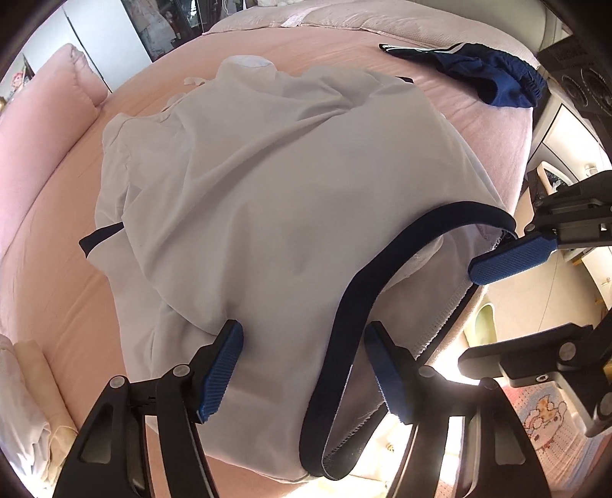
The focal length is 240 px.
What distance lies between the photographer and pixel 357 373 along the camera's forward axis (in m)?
0.100

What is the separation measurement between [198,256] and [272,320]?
0.053m

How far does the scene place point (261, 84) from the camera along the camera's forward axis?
7.49 inches

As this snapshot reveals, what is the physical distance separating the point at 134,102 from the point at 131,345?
0.621 metres

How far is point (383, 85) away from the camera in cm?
12.8

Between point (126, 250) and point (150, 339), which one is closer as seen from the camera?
point (150, 339)

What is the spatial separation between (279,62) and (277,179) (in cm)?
33.8

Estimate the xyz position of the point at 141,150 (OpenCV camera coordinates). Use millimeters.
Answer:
(-195, -133, 211)

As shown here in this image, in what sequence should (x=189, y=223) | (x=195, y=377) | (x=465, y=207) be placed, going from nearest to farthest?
(x=195, y=377) < (x=465, y=207) < (x=189, y=223)

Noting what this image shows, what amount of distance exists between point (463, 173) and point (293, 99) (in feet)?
0.447

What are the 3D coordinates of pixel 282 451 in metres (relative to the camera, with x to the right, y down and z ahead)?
(-0.010, 0.093, 0.087)

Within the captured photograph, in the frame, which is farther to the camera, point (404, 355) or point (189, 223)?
point (189, 223)

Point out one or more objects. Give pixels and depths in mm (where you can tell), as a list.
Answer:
- pink bed [50, 276]
- pink pillow [57, 96]
- white garment [268, 184]: 123 mm
- navy hem band [386, 268]
- patterned floor mat [547, 418]

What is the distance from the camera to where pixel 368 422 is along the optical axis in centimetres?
9.3

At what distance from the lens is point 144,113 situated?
319mm

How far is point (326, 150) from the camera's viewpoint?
12.4 cm

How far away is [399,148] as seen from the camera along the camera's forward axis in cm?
10.7

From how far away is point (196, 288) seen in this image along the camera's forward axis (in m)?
0.114
